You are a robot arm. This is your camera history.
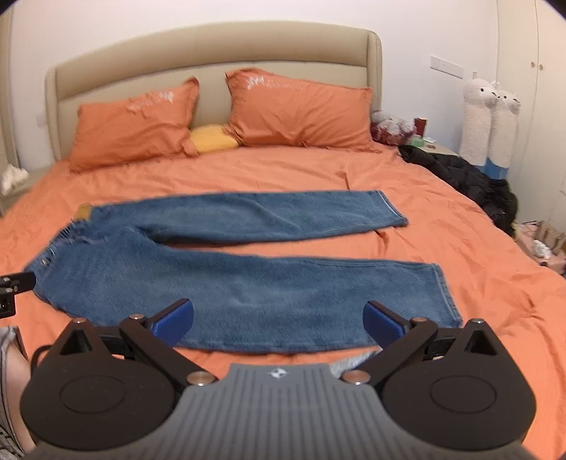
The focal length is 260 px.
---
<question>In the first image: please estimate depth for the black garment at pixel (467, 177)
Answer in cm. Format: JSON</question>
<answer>{"answer_cm": 98.2}</answer>
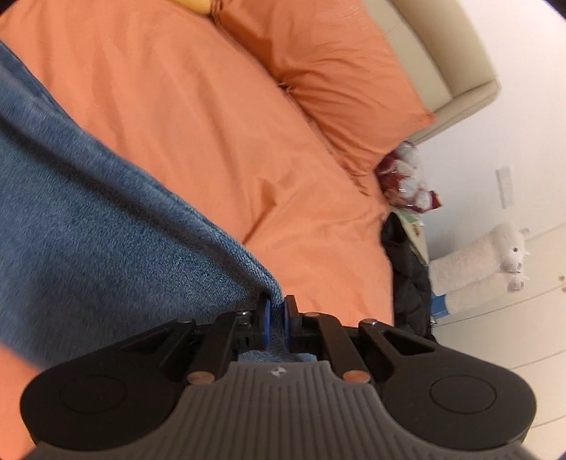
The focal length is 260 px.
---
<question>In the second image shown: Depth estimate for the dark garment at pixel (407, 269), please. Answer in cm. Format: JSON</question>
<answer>{"answer_cm": 62.1}</answer>
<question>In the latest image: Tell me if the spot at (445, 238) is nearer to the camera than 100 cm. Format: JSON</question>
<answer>{"answer": false}</answer>
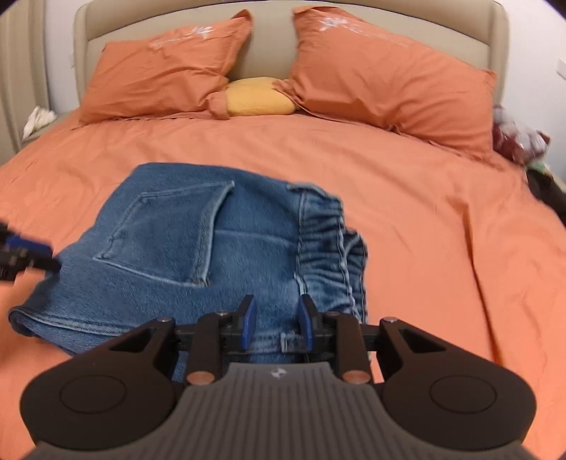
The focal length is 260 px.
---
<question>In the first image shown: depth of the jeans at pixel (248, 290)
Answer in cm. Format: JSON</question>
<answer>{"answer_cm": 41.9}</answer>
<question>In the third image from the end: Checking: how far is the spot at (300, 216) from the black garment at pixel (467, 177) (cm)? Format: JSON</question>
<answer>{"answer_cm": 93.1}</answer>
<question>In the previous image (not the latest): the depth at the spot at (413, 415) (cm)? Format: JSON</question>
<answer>{"answer_cm": 4.1}</answer>
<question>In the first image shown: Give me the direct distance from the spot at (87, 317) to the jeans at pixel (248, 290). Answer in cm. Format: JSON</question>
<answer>{"answer_cm": 28.4}</answer>
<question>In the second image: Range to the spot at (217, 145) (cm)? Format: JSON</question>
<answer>{"answer_cm": 32.7}</answer>
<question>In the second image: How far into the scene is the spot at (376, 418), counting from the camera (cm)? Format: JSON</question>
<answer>{"answer_cm": 4.2}</answer>
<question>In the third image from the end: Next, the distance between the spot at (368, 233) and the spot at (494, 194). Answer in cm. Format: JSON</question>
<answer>{"answer_cm": 88.7}</answer>
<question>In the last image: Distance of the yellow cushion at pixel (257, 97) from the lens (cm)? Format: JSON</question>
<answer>{"answer_cm": 64.3}</answer>
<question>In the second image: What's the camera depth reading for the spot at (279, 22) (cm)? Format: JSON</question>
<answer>{"answer_cm": 42.9}</answer>
